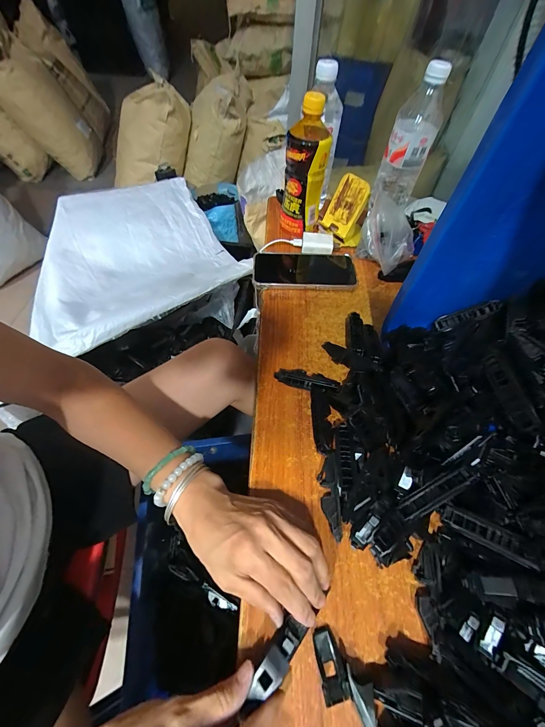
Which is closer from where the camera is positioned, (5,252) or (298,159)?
(298,159)

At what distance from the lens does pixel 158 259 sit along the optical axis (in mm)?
802

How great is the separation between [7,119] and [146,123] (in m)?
1.079

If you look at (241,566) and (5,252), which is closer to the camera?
(241,566)

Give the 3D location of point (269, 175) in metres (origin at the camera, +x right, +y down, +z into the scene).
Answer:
(-0.008, -0.550, 0.850)

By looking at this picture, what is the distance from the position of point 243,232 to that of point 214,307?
1.159 feet

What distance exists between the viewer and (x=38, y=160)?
171.0cm

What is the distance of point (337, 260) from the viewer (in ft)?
1.968

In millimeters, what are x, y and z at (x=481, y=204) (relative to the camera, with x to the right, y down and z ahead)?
(197, -150, 273)

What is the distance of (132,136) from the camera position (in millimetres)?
1183

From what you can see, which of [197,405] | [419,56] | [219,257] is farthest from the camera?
[419,56]

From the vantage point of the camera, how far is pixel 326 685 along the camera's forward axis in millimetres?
218

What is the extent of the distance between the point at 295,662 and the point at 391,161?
0.663m

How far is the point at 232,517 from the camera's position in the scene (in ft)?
0.784

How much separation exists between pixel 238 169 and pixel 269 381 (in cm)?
127.8

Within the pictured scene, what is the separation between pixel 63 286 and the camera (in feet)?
2.197

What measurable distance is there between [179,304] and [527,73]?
0.633 metres

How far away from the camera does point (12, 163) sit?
166.8 centimetres

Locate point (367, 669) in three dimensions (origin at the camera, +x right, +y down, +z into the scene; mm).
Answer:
(74, 238, 225)

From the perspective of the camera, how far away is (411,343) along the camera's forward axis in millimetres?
371

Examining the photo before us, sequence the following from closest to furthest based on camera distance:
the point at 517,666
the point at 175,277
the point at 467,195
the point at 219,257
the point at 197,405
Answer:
the point at 517,666, the point at 467,195, the point at 197,405, the point at 175,277, the point at 219,257

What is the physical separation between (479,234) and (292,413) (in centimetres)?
28.0

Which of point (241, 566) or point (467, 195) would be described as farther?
point (467, 195)
